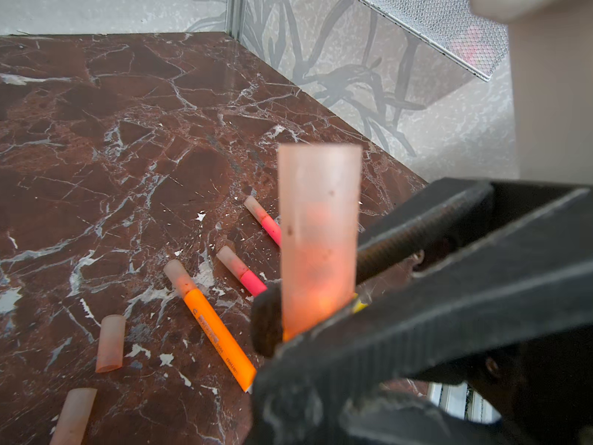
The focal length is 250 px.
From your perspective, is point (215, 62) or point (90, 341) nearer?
point (90, 341)

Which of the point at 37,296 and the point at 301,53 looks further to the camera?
the point at 301,53

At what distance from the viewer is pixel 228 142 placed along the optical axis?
1.313 ft

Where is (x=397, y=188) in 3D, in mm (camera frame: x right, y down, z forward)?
(197, -62, 467)

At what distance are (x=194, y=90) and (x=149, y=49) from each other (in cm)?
12.8

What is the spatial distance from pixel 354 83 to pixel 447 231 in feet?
2.005

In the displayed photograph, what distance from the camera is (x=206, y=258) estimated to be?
276 millimetres

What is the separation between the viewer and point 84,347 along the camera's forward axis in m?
0.207

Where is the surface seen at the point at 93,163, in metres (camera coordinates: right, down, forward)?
(-0.230, -0.063, 0.306)

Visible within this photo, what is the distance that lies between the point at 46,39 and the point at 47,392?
479 millimetres

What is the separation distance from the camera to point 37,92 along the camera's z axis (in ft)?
1.133

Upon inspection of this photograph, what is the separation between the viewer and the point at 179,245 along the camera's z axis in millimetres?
276

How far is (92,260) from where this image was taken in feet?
0.804

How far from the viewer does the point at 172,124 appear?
15.15 inches

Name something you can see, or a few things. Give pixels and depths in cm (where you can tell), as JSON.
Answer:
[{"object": "pinkish pen cap", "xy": [319, 238]}, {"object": "capped orange pen", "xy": [213, 323], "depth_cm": 22.7}]

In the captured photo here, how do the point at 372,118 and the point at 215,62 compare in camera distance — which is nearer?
the point at 215,62

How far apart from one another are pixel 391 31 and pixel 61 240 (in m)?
0.616

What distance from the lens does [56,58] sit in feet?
1.295
